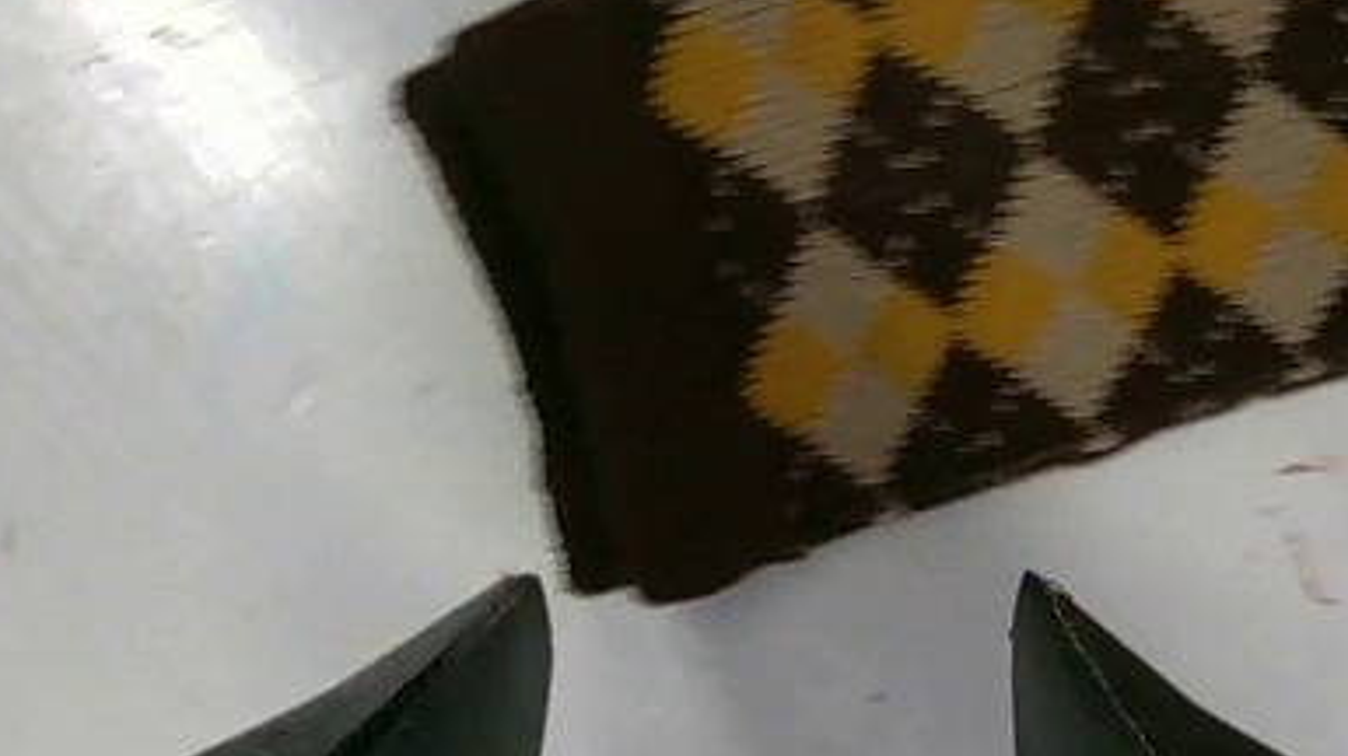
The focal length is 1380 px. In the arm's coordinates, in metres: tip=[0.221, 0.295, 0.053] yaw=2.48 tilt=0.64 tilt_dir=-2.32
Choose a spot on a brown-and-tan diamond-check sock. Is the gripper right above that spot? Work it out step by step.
Brown-and-tan diamond-check sock: pixel (1031, 148)
Where the gripper would land: (768, 521)
Error right in the picture ≈ 0.034 m
Error up in the picture ≈ 0.049 m
Picture right, in the arm's axes = (cos(yaw), sin(yaw)) = (cos(2.48), sin(2.48)) = (-0.789, 0.614)
Picture up, in the arm's axes = (-sin(yaw), cos(yaw)) = (-0.614, -0.789)
Move = error right × picture right + error up × picture up = 0.034 × (-0.789, 0.614) + 0.049 × (-0.614, -0.789) = (-0.057, -0.018) m
Target = tip + move = (0.221, 0.295) + (-0.057, -0.018) = (0.164, 0.277) m
Length of the move = √((-0.057)² + (-0.018)²) = 0.060 m
Lined up (within 0.02 m)? 0.060 ≥ 0.02, so no
